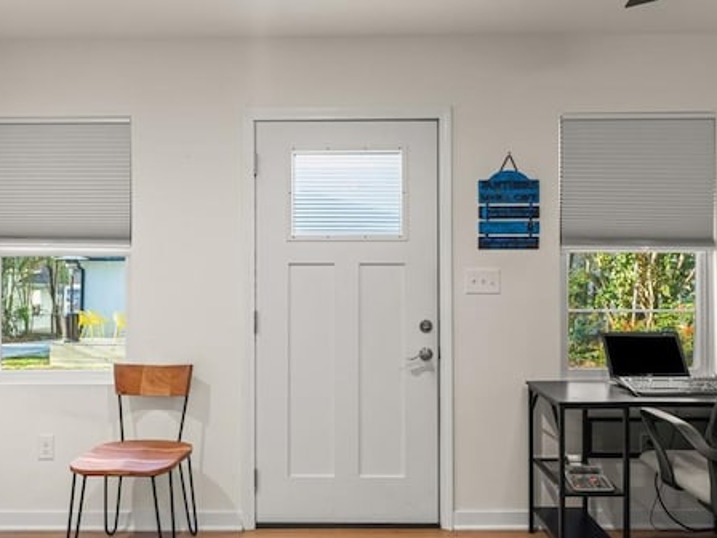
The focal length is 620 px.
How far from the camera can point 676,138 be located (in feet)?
10.3

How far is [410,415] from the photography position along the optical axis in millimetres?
3084

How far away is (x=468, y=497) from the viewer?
305 centimetres

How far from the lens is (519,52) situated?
314 centimetres

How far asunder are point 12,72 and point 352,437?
2505mm

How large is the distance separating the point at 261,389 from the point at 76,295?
3.57 ft

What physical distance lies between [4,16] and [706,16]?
10.6ft

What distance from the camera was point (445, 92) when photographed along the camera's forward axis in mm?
3130

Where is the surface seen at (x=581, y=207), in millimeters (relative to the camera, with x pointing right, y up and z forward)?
(1105, 303, 3107)

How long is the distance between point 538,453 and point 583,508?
1.03 ft

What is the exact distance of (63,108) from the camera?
122 inches

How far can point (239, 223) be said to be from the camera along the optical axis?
310 cm

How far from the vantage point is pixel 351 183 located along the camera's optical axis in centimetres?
314

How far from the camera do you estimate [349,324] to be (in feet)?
10.2

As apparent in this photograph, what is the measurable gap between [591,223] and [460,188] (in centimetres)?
67

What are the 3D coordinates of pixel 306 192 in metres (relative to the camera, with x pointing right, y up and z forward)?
(-0.26, 0.38, 3.13)

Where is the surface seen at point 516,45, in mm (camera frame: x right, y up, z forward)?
(782, 1106, 3136)

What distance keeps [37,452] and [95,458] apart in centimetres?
65
